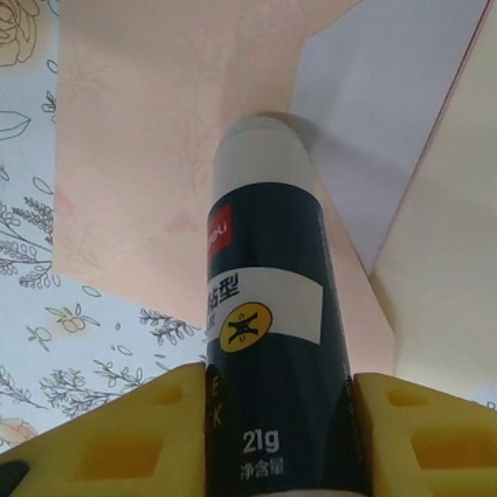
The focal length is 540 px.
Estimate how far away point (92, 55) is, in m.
0.136
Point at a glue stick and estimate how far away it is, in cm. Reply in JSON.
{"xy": [284, 448], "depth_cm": 7.1}
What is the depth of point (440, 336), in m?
0.145
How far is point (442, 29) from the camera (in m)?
0.113
